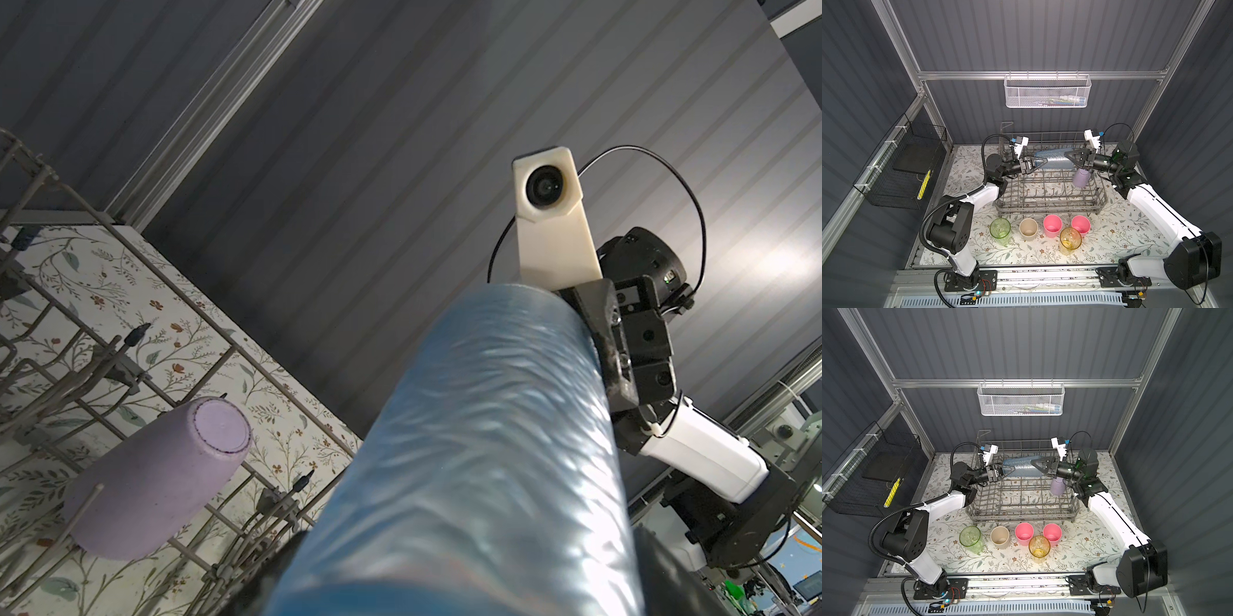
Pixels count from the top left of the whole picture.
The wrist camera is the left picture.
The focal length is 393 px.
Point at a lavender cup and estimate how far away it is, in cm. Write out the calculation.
Position in the image: (152, 481)
Opposite edges: (128, 437), (190, 519)
Span in pixels = √((190 - 128)² + (519 - 437)²) = 103 px
Physical span ≈ 7.0 cm
Distance from the camera = focal length · physical span / span in pixels = 393 · 7.0 / 103 = 26.7 cm
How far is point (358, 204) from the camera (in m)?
0.66
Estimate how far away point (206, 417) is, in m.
0.28
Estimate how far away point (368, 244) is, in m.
0.67
